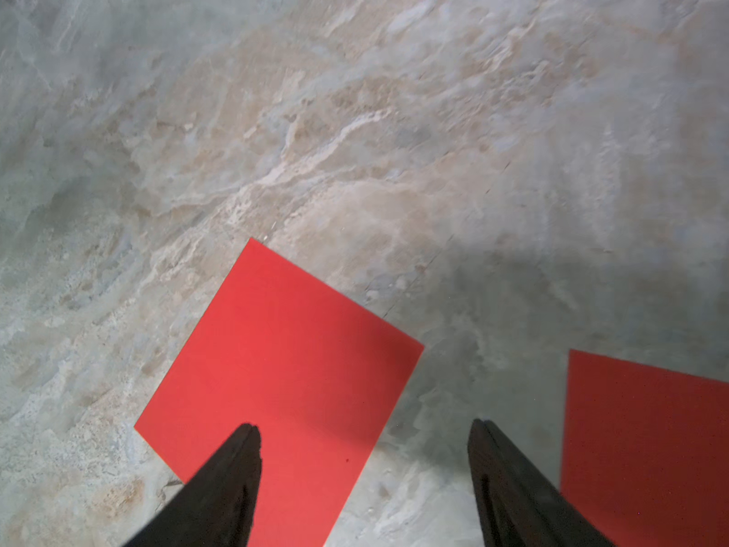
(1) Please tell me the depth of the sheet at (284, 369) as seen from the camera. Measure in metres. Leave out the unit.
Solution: 0.164
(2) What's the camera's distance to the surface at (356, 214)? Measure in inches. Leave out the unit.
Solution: 7.0
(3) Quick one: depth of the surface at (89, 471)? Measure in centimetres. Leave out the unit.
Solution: 17.3
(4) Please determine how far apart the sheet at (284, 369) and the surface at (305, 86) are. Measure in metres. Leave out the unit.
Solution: 0.176
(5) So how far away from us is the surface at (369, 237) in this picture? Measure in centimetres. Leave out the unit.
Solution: 17.4
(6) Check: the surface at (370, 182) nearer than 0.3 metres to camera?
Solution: yes
